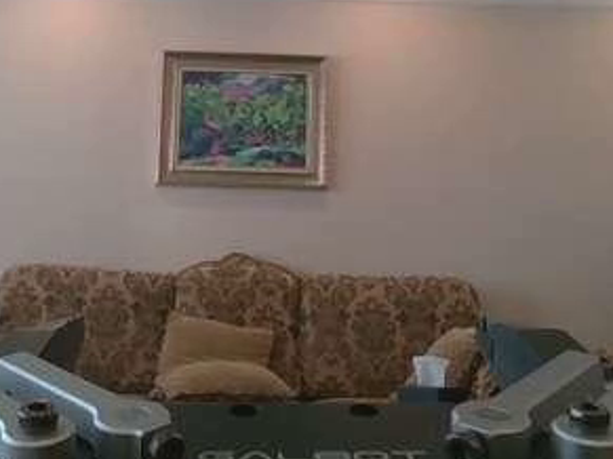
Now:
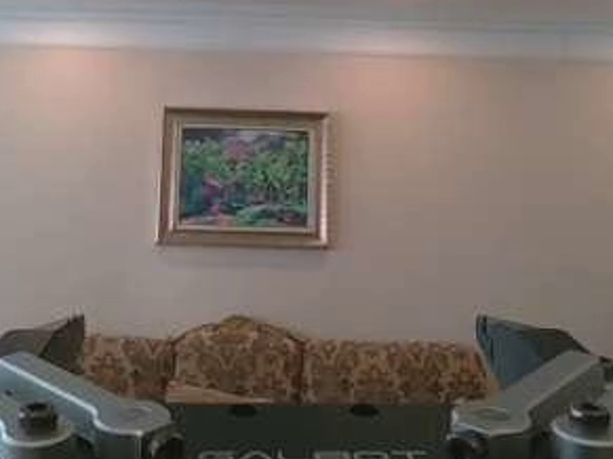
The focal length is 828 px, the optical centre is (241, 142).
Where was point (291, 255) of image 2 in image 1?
[290, 195]
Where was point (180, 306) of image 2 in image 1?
[180, 244]
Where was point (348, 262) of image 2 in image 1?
[346, 201]
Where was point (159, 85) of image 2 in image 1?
[159, 29]
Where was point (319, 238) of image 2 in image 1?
[316, 179]
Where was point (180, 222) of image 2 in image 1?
[179, 163]
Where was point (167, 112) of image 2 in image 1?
[167, 56]
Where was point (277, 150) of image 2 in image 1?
[275, 93]
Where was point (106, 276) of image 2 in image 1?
[107, 215]
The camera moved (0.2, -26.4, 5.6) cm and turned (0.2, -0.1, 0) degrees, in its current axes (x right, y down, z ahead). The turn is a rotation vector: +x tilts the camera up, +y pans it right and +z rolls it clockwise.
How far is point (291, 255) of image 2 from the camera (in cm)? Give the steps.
In image 1: (290, 195)
Lens distortion: small
Corrected for the turn = (290, 195) rotated by (-0.2, 0.1, 0) degrees = (291, 198)
Shift in y = 198 - 255 = -57 px
Pixels from centre = 198 - 142 = 56 px
Depth = (focal length × move down - pixels from centre × move ahead) / shift = (828 × (-26.4) - 56 × 5.6) / (-57) = (-21859.2 - 313.6) / (-57) = -22172.8 / (-57) = 389.0 cm
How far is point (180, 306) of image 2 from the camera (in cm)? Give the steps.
In image 1: (180, 244)
Lens distortion: small
Corrected for the turn = (180, 244) rotated by (-0.2, 0.1, 0) degrees = (181, 247)
Shift in y = 247 - 306 = -59 px
Pixels from centre = 247 - 142 = 105 px
Depth = (focal length × move down - pixels from centre × move ahead) / shift = (828 × (-26.4) - 105 × 5.6) / (-59) = (-21859.2 - 588) / (-59) = -22447.2 / (-59) = 380.5 cm
